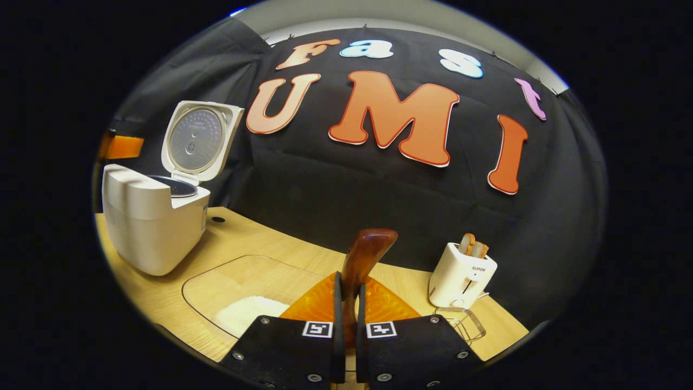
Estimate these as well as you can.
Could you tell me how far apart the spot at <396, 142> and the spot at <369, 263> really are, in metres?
0.435 m
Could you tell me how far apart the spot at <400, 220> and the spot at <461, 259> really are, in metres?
0.230 m
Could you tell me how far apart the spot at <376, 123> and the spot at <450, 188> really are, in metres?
0.303 m
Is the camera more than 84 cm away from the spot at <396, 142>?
no
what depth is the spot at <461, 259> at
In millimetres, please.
287 mm
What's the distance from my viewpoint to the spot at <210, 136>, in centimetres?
32.0 cm
